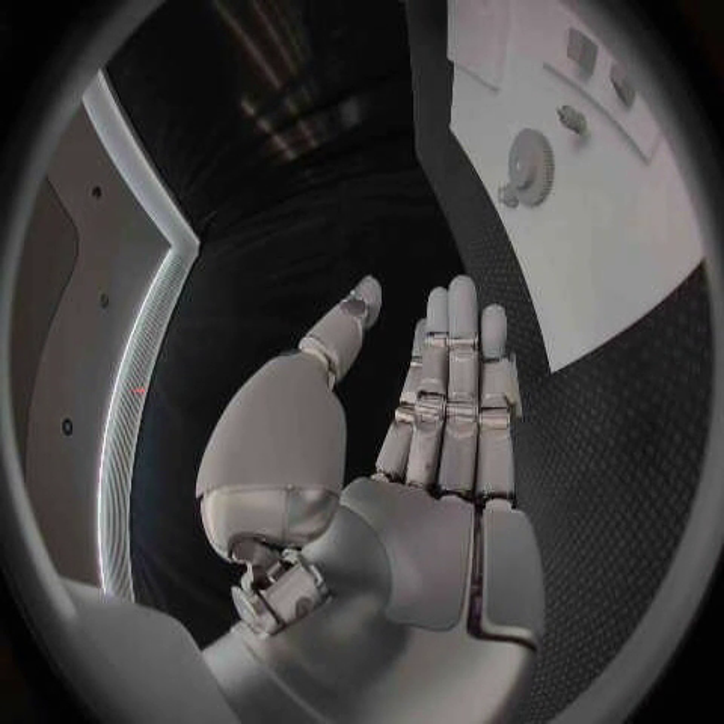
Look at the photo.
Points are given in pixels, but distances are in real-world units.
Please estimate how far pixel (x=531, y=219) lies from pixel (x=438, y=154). 30.5cm
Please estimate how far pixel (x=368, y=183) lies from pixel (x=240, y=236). 93.3cm
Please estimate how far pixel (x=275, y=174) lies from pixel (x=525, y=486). 180.2cm
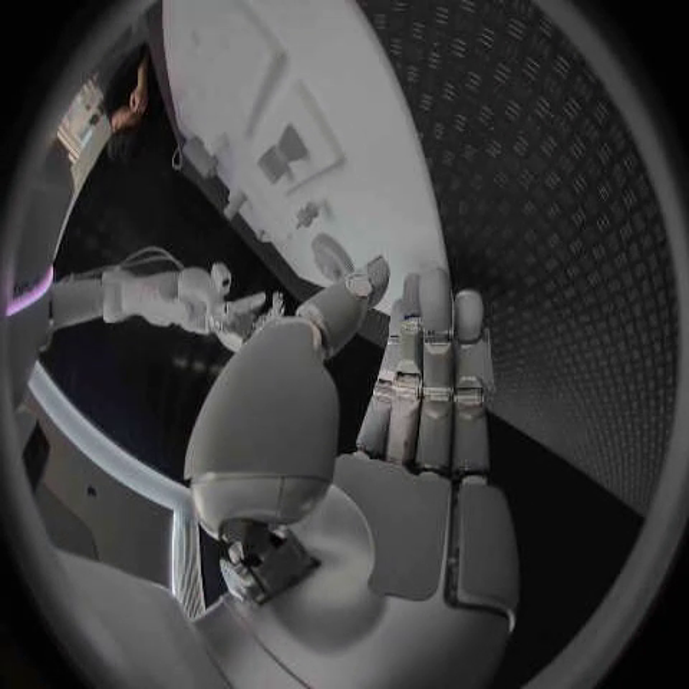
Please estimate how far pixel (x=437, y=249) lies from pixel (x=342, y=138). 8.1cm
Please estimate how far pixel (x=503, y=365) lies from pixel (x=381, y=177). 14.5cm
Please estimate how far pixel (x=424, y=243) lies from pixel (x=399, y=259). 3.0cm
